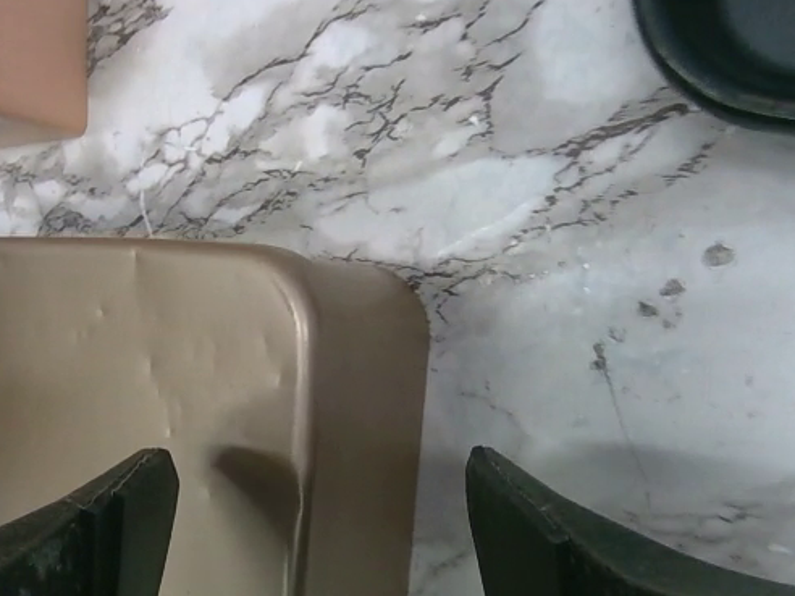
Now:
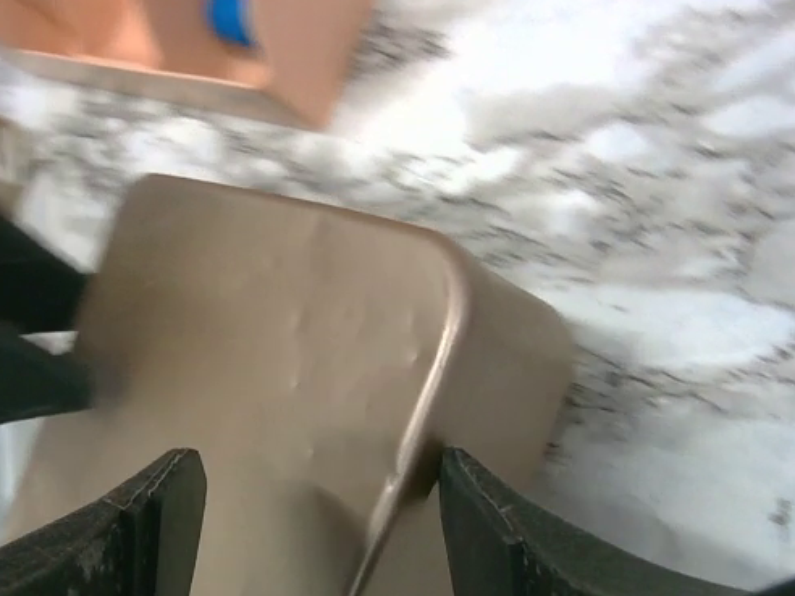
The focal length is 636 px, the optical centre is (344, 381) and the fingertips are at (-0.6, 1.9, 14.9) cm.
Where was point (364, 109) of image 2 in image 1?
[111, 96]
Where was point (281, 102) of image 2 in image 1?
[23, 117]
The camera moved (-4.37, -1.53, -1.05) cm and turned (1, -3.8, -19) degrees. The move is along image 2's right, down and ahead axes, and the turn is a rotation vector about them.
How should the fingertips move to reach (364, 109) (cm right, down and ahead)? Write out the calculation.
Same point in image 1: (111, 96)
Lens distortion: small
Corrected for the turn = (111, 96) rotated by (-1, 3.8, 19) degrees = (259, 62)
Shift in x = 259 - 364 = -105 px
Pixels from centre = 259 - 344 = -85 px
Depth = (focal length · move right - pixels from centre · move ahead) / shift = (636 · (-4.37) - (-85) · (-1.05)) / (-105) = (-2779.32 - 89.25) / (-105) = -2868.57 / (-105) = 27.3 cm
Right of the camera = (x - centre x) · depth / focal length = (364 - 344) · 27.3 / 636 = 0.9 cm
Down from the camera = (y - centre y) · depth / focal length = (109 - 381) · 27.3 / 636 = -11.7 cm
Offset = (right, down, depth) - fingertips = (0.9, -11.7, 27.3) - (-0.6, 1.9, 14.9) = (1.5, -13.6, 12.4) cm
Between the fingers? no
